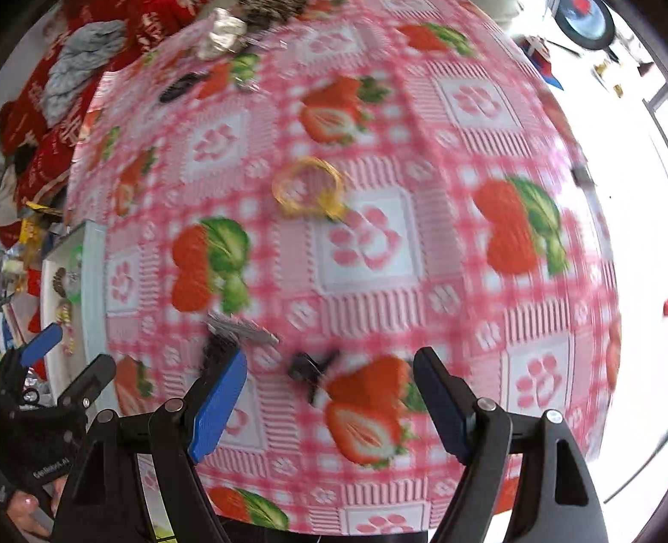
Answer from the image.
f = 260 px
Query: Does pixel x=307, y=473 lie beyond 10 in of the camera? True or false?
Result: false
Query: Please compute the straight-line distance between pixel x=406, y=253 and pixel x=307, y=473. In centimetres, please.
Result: The straight-line distance between pixel x=406, y=253 and pixel x=307, y=473 is 18.4 cm.
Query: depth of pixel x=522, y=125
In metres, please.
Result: Measured from the camera, pixel x=522, y=125 is 0.170 m away.
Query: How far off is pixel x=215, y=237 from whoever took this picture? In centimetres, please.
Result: The camera sees pixel x=215, y=237 at a depth of 20.0 cm.
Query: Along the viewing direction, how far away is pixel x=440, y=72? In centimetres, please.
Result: Looking through the camera, pixel x=440, y=72 is about 18.9 cm away.
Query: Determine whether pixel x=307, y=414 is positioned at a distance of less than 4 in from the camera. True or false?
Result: false
